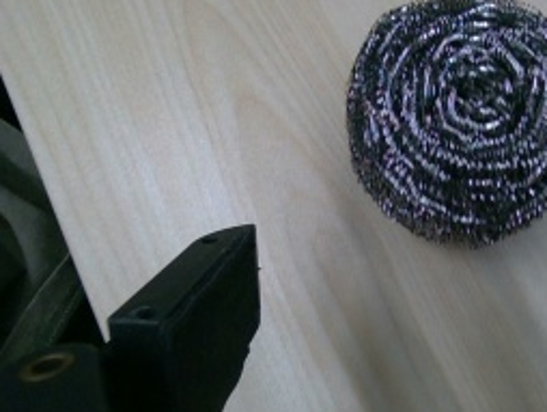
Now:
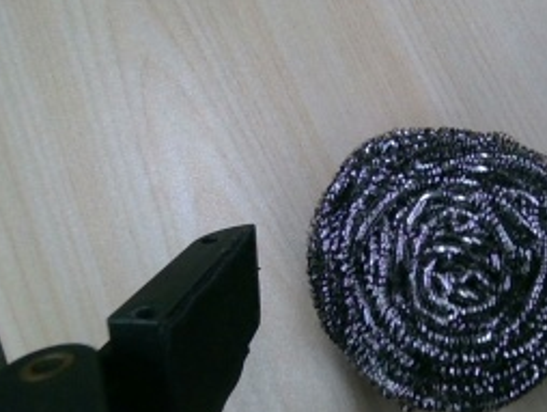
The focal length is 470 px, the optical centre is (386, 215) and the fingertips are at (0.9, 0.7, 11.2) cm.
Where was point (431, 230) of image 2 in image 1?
[452, 65]
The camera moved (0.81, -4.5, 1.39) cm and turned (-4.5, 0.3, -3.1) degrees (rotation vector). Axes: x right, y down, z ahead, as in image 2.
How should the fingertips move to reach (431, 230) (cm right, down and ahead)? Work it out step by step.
Match in image 1: (452, 65)
Lens distortion: small
With the camera's turn undone = (452, 65) rotated by (4.5, -0.3, 3.1) degrees = (461, 27)
Disparity in y = 27 − 230 = -203 px
Pixels from centre = 27 − 215 = -188 px
Depth = (focal length × move down − pixels from centre × move ahead) / disparity = (470 × (-4.5) − (-188) × 1.39) / (-203) = (-2115 − (-261.32)) / (-203) = -1853.68 / (-203) = 9.1 cm
Right of the camera = (x − centre x) × depth / focal length = (431 − 386) × 9.1 / 470 = 0.9 cm
Down from the camera = (y − centre y) × depth / focal length = (230 − 215) × 9.1 / 470 = 0.3 cm
From the fingertips = (right, down, depth) − fingertips = (0.9, 0.3, 9.1) − (0.9, 0.7, 11.2) = (0.0, -0.4, -2.1) cm
Between the fingers? yes
